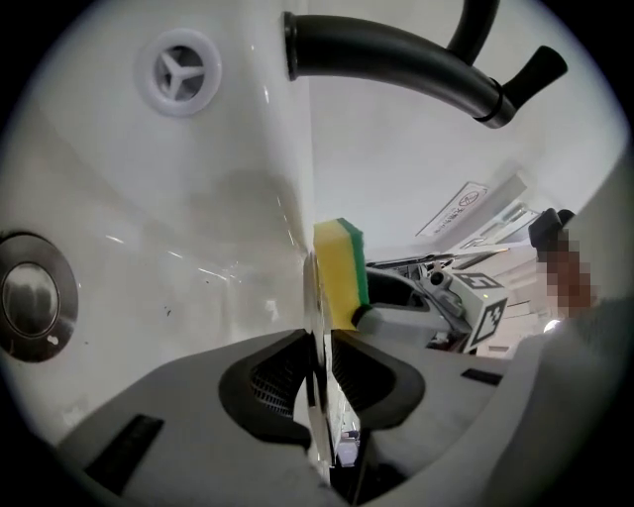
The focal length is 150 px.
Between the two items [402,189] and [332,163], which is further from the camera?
[402,189]

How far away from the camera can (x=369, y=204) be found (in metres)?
0.303

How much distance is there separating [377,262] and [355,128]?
51.9 centimetres

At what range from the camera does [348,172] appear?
0.224 metres

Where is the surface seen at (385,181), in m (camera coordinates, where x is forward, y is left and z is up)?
(0.248, -0.124, 0.133)

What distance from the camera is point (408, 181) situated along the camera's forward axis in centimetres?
25.0

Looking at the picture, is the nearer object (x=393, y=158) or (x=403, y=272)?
(x=393, y=158)

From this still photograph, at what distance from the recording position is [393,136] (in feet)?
0.552

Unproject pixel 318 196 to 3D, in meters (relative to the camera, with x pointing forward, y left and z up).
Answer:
(0.266, 0.001, 0.105)

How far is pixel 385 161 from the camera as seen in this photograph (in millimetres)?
209

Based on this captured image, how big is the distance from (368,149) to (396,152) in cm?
5.1

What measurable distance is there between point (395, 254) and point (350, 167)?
457 millimetres

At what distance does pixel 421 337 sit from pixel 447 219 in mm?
457

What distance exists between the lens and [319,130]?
15.7 cm

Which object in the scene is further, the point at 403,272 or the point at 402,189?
the point at 403,272

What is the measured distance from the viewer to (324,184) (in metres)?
0.241

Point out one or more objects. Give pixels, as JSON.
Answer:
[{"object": "black faucet", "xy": [396, 59]}, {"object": "glass lid", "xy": [315, 297]}]

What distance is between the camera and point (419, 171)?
22.7 centimetres
